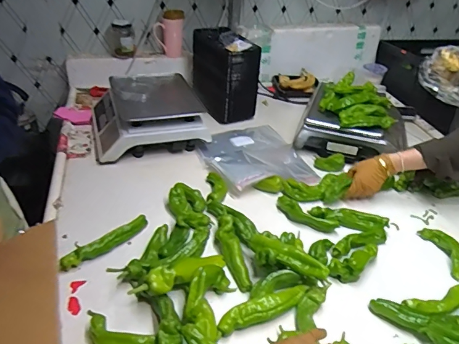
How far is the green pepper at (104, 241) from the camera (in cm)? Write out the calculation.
Endpoints: (59, 265), (147, 222)
Physical size ≈ 20.4 cm
Size in pixels = √((147 − 59)² + (265 − 222)²) = 98 px
Focal length ≈ 400 px
Depth = focal length × physical size / size in pixels = 400 × 20.4 / 98 = 83.3 cm
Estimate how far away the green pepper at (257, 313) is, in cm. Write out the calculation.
Endpoints: (217, 325), (304, 294)
Physical size ≈ 16.6 cm
Size in pixels = √((304 − 217)² + (325 − 294)²) = 92 px
Depth = focal length × physical size / size in pixels = 400 × 16.6 / 92 = 72.2 cm
